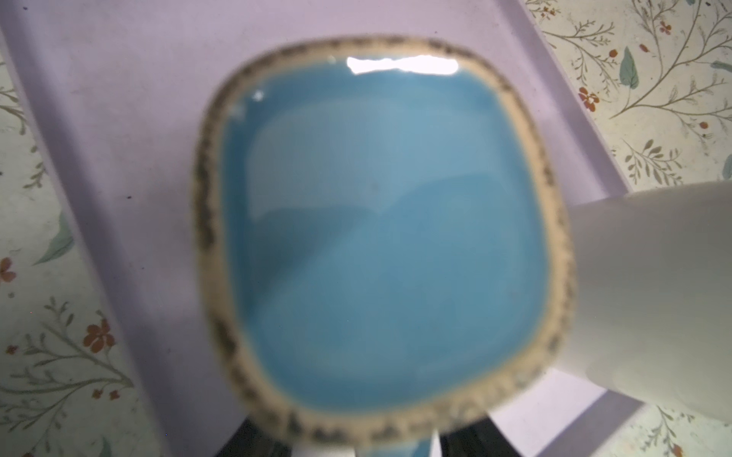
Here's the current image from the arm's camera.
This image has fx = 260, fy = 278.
What is the distance between the camera and pixel (591, 161)? Answer in centimetres. -> 16.7cm
I'd like the distance from the camera to pixel (167, 91). Answer in centimetres. -> 13.4cm
Please estimate how far pixel (286, 24) lies from pixel (141, 433). Answer in centimetres. -> 20.6cm
Does pixel (190, 366) lie farther from the camera than pixel (286, 24)? True or false? -> false
